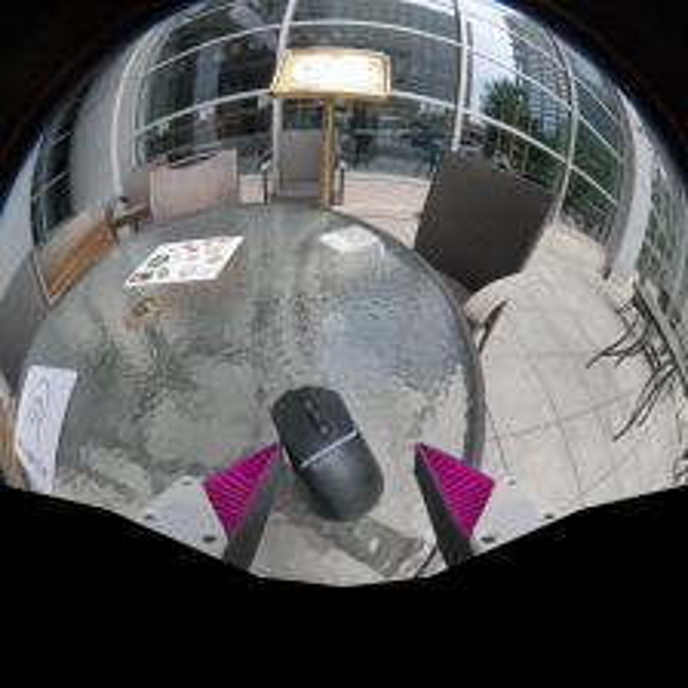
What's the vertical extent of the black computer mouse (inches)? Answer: approximately 1.7 in
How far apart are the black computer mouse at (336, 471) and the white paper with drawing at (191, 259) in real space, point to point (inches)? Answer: approximately 17.2 in
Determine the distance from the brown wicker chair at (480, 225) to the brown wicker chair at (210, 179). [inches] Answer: approximately 48.9 in
